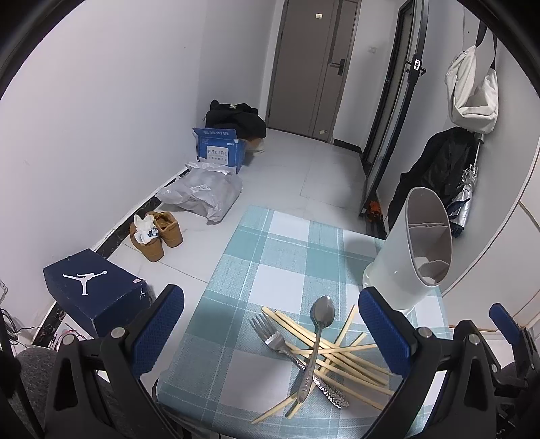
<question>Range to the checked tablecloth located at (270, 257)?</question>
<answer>roughly 33.9 cm</answer>
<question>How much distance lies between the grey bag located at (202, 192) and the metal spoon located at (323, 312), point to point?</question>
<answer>roughly 82.7 cm</answer>
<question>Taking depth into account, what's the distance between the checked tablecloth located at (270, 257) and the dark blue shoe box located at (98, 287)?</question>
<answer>roughly 54.2 cm</answer>
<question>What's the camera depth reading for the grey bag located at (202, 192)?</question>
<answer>roughly 93.8 cm</answer>
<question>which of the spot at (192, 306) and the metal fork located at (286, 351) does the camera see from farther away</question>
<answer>the spot at (192, 306)</answer>
